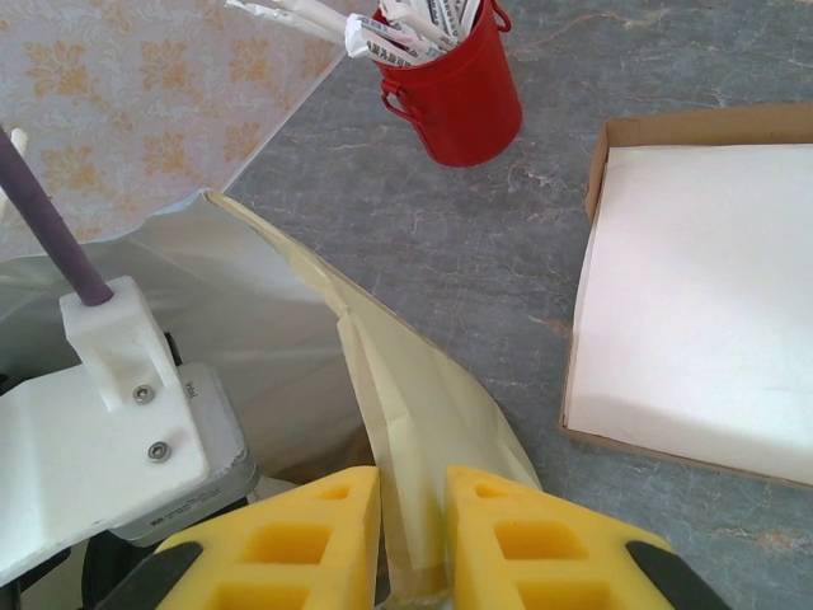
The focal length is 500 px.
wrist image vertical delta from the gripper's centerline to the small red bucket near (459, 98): 0.047 m up.
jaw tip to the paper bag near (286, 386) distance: 0.186 m.
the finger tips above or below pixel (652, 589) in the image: Above.
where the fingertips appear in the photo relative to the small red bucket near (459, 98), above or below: Below.
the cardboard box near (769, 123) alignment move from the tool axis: 0.219 m right, 0.038 m up.
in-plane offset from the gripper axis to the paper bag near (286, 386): 0.068 m left, 0.086 m down.
